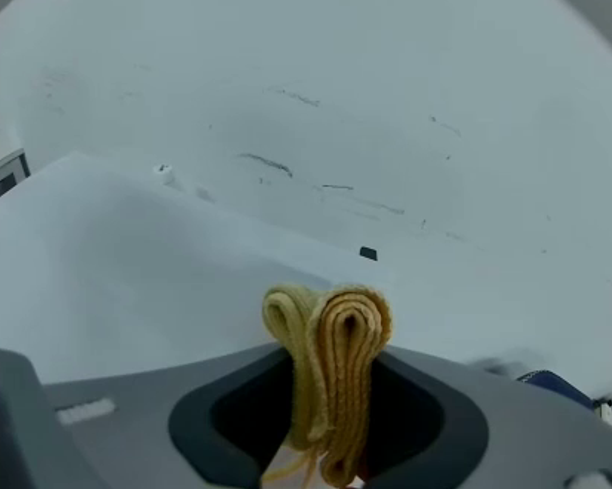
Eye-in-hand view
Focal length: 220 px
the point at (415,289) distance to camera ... 37 centimetres
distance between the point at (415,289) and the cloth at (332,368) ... 35 centimetres
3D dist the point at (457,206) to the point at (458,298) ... 20 centimetres
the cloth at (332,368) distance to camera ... 8 centimetres
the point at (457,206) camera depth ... 26 centimetres
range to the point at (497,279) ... 31 centimetres
